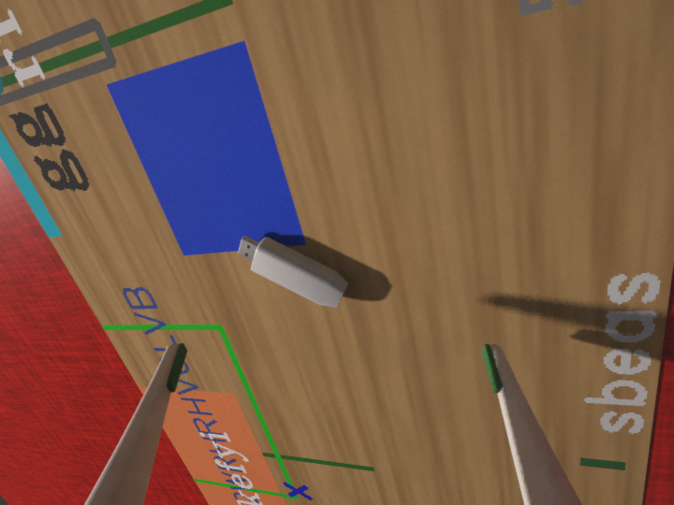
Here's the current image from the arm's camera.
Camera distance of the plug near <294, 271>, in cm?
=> The distance between the lens and the plug near <294, 271> is 13.7cm.
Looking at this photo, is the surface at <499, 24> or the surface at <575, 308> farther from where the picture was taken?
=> Between the surface at <499, 24> and the surface at <575, 308>, the object deeper in the scene is the surface at <575, 308>.
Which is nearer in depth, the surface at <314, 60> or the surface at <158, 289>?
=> Of the surface at <314, 60> and the surface at <158, 289>, the one in front from the camera's view is the surface at <314, 60>.
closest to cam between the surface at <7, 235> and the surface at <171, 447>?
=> Of the surface at <7, 235> and the surface at <171, 447>, the shallower in depth is the surface at <7, 235>.
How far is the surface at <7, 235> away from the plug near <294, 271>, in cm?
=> The straight-line distance between the surface at <7, 235> and the plug near <294, 271> is 15.2cm.
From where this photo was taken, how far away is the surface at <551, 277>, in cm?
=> The distance between the lens and the surface at <551, 277> is 11.9cm.
